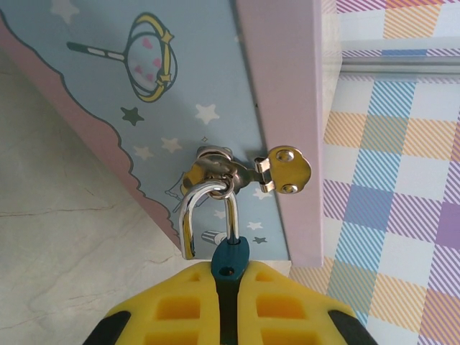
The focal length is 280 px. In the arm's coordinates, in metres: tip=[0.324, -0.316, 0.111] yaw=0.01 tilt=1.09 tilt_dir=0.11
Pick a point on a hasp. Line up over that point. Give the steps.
Hasp: at (284, 169)
Spot straight below the gripper: (58, 218)
Error right in the picture: about 0.017 m
Error up in the picture: about 0.034 m
Picture right, in the arm's axes = (cos(yaw), sin(yaw)) = (cos(0.01), sin(0.01)) = (1.000, 0.010)
Picture up, in the arm's axes = (-sin(yaw), cos(yaw)) = (-0.010, 1.000)
Move = error right * picture right + error up * picture up = 0.017 * (1.000, 0.010) + 0.034 * (-0.010, 1.000) = (0.017, 0.034) m
Goal = tip + move = (0.324, -0.316) + (0.017, 0.034) = (0.341, -0.282) m
Length of the move = sqrt(0.017^2 + 0.034^2) = 0.038 m
Already lined up (within 0.02 m)? 0.038 >= 0.02, so no
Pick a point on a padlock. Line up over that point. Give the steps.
Padlock: at (231, 253)
Spot straight below the gripper: (58, 218)
Error right in the picture: about -0.001 m
Error up in the picture: about 0.011 m (measured in the arm's xy plane; from this camera angle, the point appears below the landing spot)
Picture right, in the arm's axes = (cos(yaw), sin(yaw)) = (cos(0.01), sin(0.01)) = (1.000, 0.010)
Picture up, in the arm's axes = (-sin(yaw), cos(yaw)) = (-0.010, 1.000)
Move = error right * picture right + error up * picture up = -0.001 * (1.000, 0.010) + 0.011 * (-0.010, 1.000) = (-0.001, 0.011) m
Goal = tip + move = (0.324, -0.316) + (-0.001, 0.011) = (0.323, -0.305) m
Length of the move = sqrt((-0.001)^2 + 0.011^2) = 0.011 m
Already lined up (within 0.02 m)? 0.011 < 0.02, so yes
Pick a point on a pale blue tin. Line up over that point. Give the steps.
Pale blue tin: at (165, 108)
Spot straight below the gripper: (58, 218)
Error right in the picture: about 0.002 m
Error up in the picture: about 0.054 m
Picture right, in the arm's axes = (cos(yaw), sin(yaw)) = (cos(0.01), sin(0.01)) = (1.000, 0.010)
Picture up, in the arm's axes = (-sin(yaw), cos(yaw)) = (-0.010, 1.000)
Move = error right * picture right + error up * picture up = 0.002 * (1.000, 0.010) + 0.054 * (-0.010, 1.000) = (0.001, 0.054) m
Goal = tip + move = (0.324, -0.316) + (0.001, 0.054) = (0.325, -0.262) m
Length of the move = sqrt(0.001^2 + 0.054^2) = 0.054 m
Already lined up (within 0.02 m)? 0.054 >= 0.02, so no
